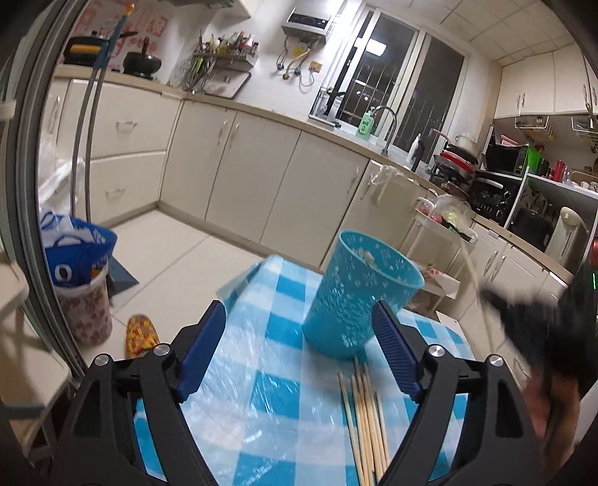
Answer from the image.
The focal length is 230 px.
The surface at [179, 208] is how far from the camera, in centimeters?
131.6 centimeters
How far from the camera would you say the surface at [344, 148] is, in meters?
1.075 meters
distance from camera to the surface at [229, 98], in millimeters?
1402 millimeters
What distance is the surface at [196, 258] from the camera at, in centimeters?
109.3 centimeters
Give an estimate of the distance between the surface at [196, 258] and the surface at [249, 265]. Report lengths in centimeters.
29.8 centimeters
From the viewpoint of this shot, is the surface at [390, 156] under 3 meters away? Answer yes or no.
Yes
